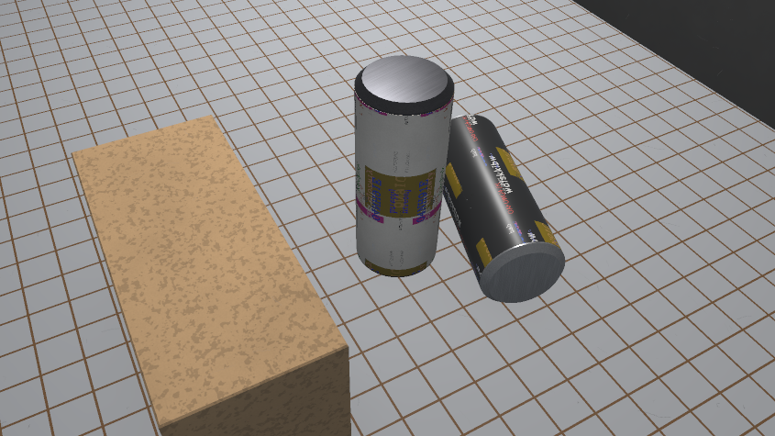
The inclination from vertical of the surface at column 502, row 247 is 56°.
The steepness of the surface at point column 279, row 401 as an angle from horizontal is 90°.
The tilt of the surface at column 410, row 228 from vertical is 0°.
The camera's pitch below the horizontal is 45°.
